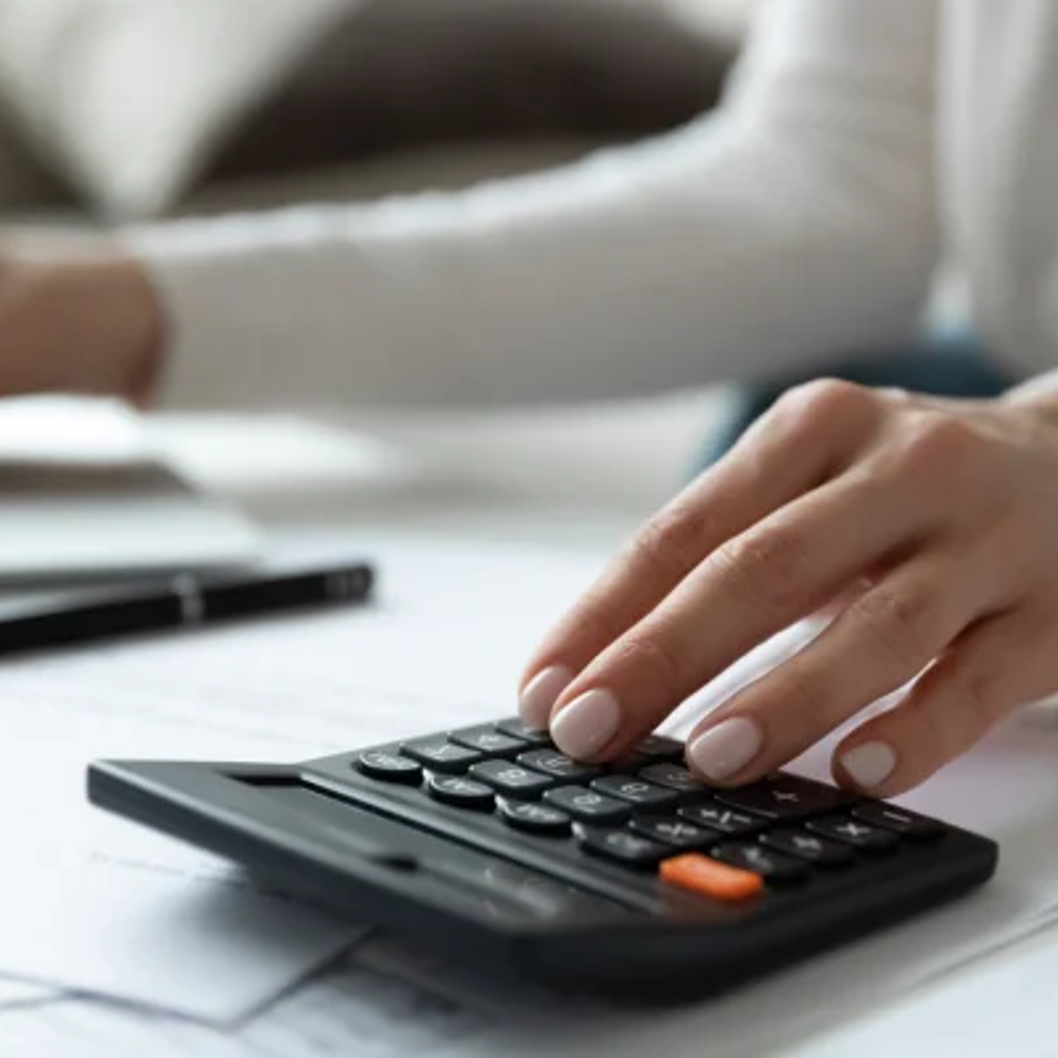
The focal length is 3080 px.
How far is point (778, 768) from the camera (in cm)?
60.2
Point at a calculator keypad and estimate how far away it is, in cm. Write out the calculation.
Location: (646, 810)
Endpoints: (350, 757), (937, 837)
Size in pixels = √((937 - 350)² + (837 - 757)²) = 592 px
True size ≈ 11.0 cm
Distance from the camera = focal length · true size / size in pixels = 3080 · 11.0 / 592 = 57.2 cm
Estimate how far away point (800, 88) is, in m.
1.02
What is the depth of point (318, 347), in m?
0.98
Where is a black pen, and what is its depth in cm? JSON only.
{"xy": [133, 617], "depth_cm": 76.6}
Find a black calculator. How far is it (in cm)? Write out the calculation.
Location: (564, 855)
Endpoints: (88, 792), (985, 879)
Size in pixels = √((985 - 88)² + (879 - 792)²) = 901 px
True size ≈ 16.2 cm
Distance from the camera = focal length · true size / size in pixels = 3080 · 16.2 / 901 = 55.4 cm
